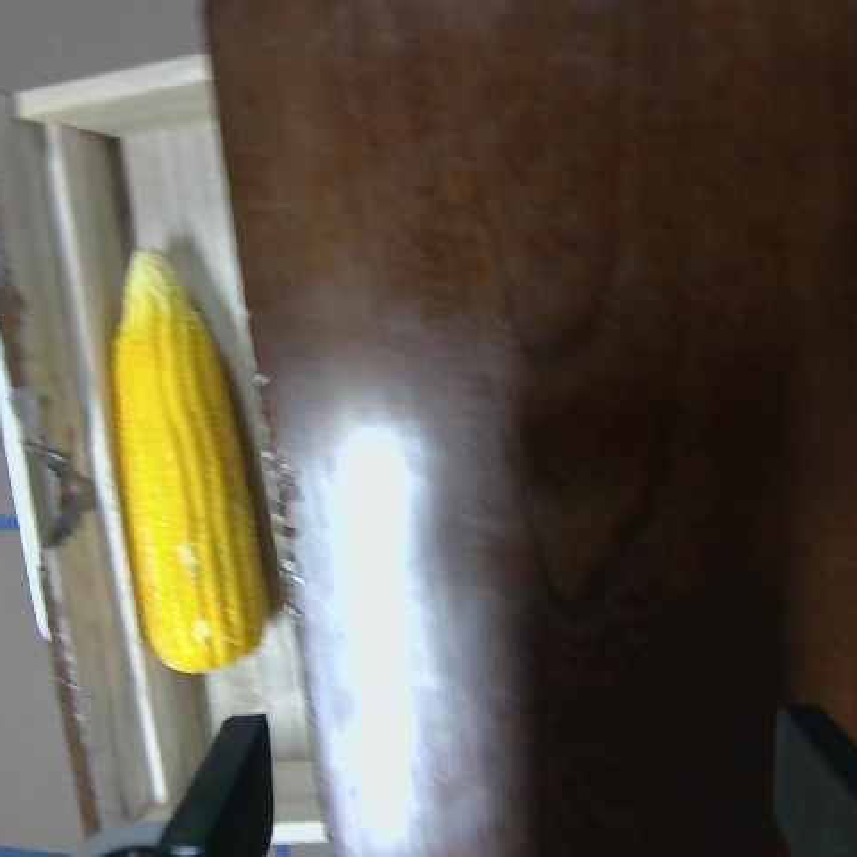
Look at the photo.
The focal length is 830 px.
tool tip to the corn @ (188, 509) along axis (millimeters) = 182
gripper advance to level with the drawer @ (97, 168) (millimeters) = 219
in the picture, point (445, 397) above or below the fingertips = above
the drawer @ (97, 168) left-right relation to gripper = left
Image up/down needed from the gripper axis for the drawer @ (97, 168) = up
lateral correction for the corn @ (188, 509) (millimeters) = 123 left
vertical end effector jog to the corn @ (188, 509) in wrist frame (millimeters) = 5 up
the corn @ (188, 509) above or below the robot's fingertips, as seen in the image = above
